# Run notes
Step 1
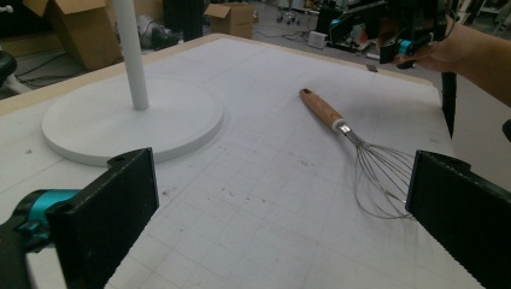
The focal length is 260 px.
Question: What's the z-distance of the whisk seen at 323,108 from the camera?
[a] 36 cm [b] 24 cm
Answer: a

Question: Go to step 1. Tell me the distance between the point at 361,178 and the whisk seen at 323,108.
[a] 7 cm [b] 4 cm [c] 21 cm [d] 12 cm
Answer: d

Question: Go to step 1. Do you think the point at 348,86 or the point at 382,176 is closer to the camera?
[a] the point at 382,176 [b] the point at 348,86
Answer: a

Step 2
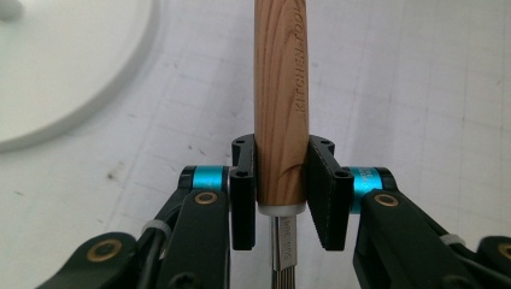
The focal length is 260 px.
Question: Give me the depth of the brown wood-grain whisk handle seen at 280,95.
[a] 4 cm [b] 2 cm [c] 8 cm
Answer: c

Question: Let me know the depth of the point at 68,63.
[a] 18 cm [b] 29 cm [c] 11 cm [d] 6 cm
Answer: a

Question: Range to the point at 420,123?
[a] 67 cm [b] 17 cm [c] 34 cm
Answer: b

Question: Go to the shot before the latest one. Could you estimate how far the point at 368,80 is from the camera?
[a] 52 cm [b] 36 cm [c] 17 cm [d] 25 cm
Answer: a

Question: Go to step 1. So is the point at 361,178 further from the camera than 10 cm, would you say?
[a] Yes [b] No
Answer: a

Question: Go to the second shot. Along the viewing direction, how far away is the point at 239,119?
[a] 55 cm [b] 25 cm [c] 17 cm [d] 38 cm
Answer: c

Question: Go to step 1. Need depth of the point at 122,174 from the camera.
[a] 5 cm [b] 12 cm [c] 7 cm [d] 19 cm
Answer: c

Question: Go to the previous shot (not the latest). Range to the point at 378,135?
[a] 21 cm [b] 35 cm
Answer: b

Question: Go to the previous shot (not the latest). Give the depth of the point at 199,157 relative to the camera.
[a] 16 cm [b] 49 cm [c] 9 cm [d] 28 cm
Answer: d

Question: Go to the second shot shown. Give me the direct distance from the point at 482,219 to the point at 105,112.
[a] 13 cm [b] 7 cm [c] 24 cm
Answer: c

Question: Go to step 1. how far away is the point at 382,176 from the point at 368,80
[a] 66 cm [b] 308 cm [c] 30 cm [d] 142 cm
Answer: c

